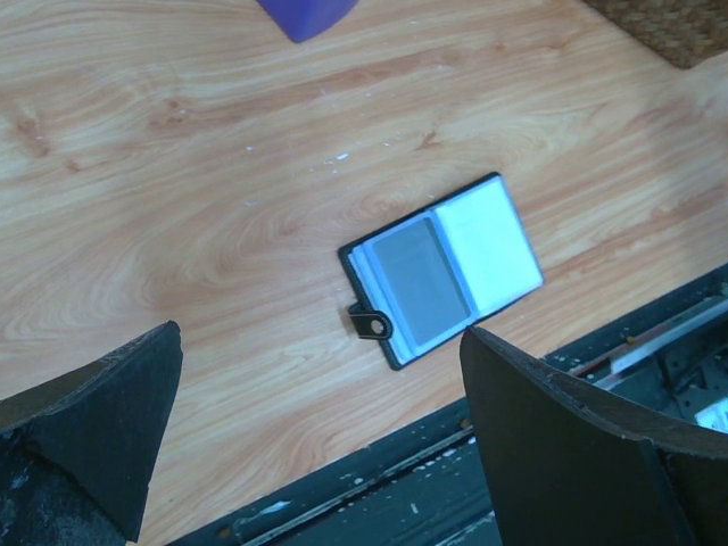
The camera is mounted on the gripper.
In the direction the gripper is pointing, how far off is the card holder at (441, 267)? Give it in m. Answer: about 0.165 m
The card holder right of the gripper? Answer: yes
